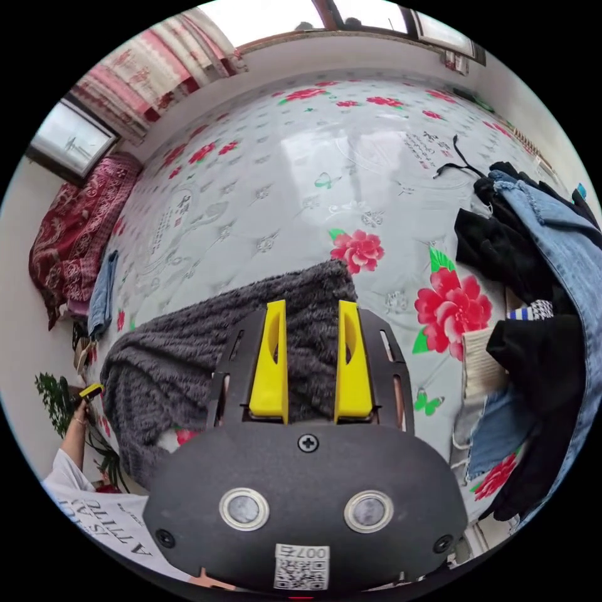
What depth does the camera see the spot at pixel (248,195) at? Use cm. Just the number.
36.0
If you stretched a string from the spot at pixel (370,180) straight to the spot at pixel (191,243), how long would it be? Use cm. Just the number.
44.3
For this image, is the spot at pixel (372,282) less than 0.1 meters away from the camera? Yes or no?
No
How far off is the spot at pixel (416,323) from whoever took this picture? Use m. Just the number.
0.235
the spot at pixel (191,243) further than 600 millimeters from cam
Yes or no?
No
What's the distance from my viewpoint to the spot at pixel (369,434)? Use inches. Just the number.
1.8
